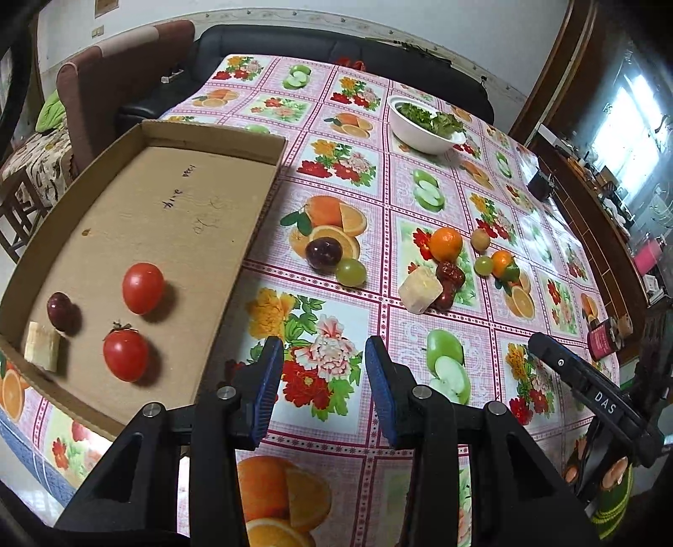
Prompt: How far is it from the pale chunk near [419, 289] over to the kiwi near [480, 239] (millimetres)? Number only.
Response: 140

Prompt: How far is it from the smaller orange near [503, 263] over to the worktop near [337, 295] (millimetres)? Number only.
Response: 196

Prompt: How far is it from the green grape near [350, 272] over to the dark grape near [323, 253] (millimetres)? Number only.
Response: 26

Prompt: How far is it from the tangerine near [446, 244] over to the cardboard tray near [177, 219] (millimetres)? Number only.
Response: 254

